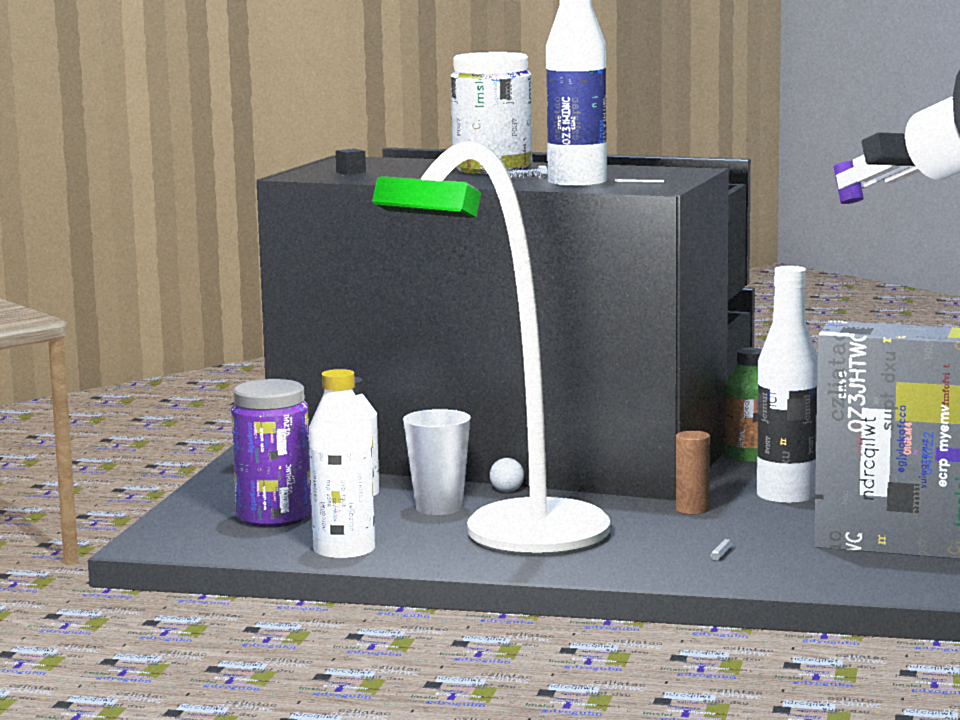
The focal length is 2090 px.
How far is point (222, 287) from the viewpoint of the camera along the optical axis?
5406mm

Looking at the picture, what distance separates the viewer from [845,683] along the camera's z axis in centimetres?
326.3

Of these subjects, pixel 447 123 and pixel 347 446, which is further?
pixel 447 123

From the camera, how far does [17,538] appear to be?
405.7 centimetres

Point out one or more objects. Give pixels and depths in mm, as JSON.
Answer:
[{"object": "cup", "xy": [437, 459], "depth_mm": 2045}, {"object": "jar", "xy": [493, 107], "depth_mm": 2175}]

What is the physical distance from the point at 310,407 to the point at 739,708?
121.4 cm

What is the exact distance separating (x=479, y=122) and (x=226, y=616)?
164.8cm

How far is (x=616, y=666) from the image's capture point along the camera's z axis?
3.35 meters

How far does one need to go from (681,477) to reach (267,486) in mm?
404

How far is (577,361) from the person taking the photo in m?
2.10

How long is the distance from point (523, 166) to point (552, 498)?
1.229 ft

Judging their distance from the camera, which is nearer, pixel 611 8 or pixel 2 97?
pixel 2 97

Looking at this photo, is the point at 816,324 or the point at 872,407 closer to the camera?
the point at 872,407

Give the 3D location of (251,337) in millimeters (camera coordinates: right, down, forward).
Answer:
(-601, -59, 5488)

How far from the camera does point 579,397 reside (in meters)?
2.11

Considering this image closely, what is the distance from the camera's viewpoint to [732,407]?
222.2cm

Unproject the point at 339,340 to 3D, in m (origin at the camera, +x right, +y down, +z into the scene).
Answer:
(-0.147, -0.020, 2.190)

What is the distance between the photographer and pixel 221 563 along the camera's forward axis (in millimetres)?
1933
